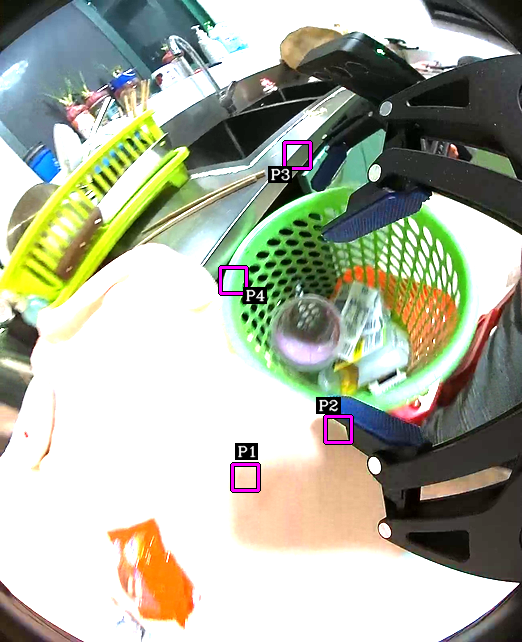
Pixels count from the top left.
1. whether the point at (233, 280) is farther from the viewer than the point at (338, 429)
yes
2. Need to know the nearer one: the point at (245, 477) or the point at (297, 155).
the point at (245, 477)
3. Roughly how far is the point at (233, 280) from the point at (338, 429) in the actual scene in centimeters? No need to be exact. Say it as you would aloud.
twenty centimetres
